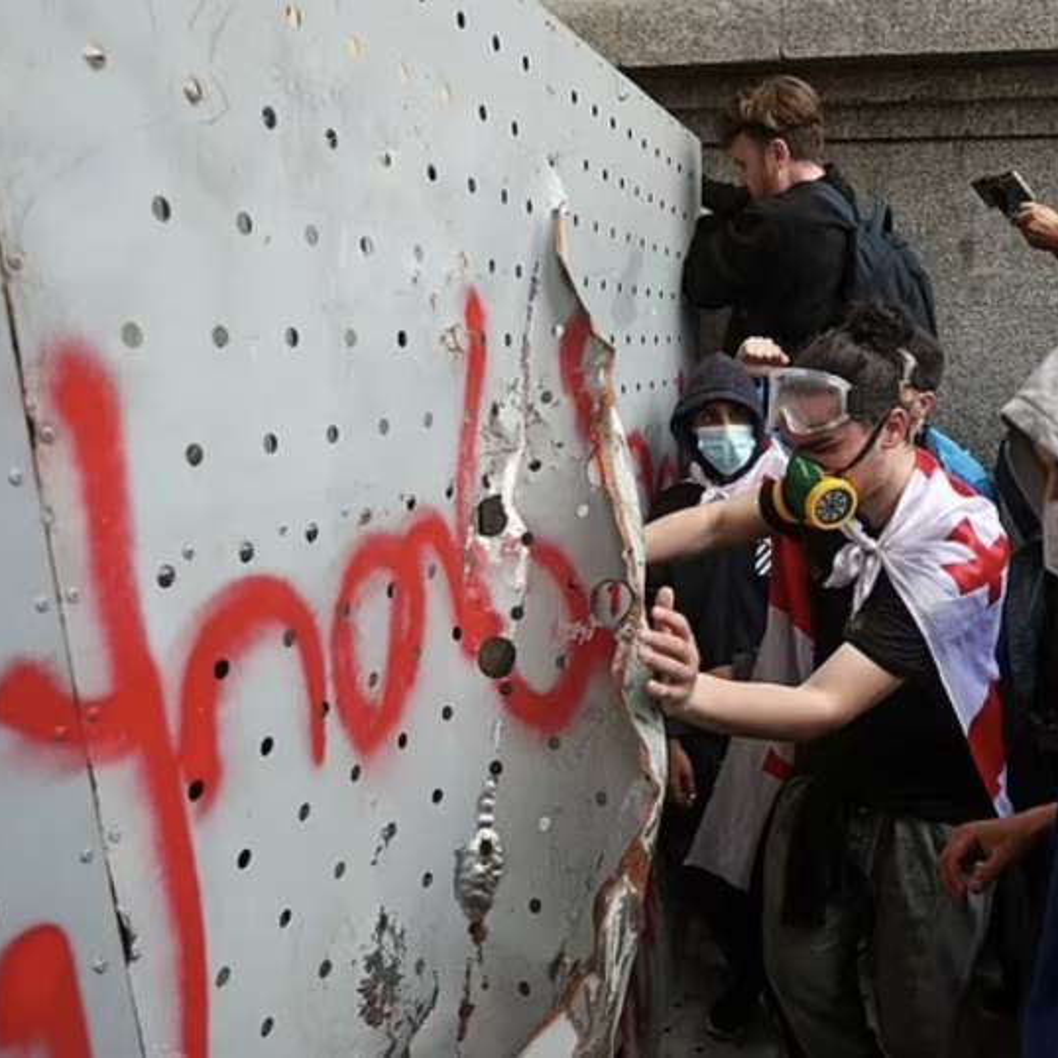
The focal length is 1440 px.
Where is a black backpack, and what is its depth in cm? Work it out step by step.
Location: (881, 260)
Edge pixels: (826, 181), (933, 337)
Apparent span = √((933 - 826)² + (337 - 181)²) = 189 px
Physical span ≈ 37.3 cm
Distance = focal length · physical span / apparent span = 1440 · 37.3 / 189 = 284.2 cm
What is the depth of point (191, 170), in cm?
115.1
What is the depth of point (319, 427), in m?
1.293
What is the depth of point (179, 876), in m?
1.169
